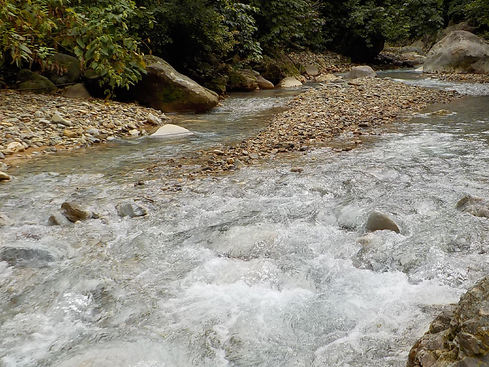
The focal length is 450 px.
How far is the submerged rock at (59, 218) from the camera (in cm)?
400.0
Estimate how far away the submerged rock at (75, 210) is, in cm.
409.4
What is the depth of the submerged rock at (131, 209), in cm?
425.8
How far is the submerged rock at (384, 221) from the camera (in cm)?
387.7
